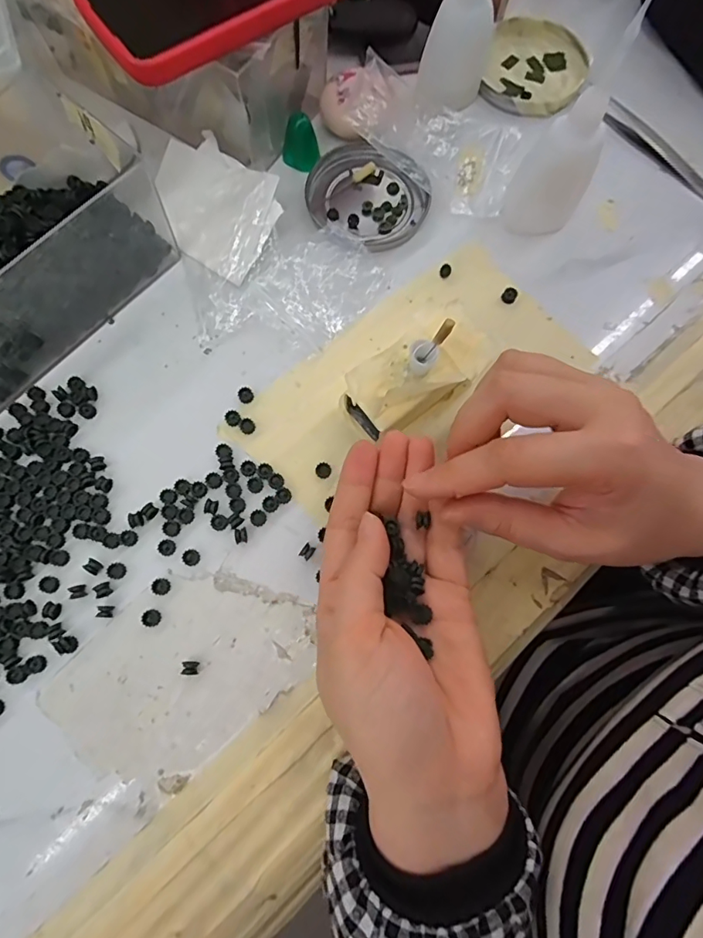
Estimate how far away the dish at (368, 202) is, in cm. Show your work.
Endpoints: (305, 196), (430, 196)
Actual size ≈ 8.1 cm
Size in pixels = 430 - 305 = 125 px
Focal length ≈ 480 px
Distance = focal length · actual size / size in pixels = 480 · 8.1 / 125 = 31.1 cm
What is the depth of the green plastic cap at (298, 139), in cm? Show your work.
Endpoints: (307, 115), (297, 170)
Actual size ≈ 3.7 cm
Size in pixels = √((307 - 297)² + (170 - 115)²) = 56 px
Distance = focal length · actual size / size in pixels = 480 · 3.7 / 56 = 31.7 cm
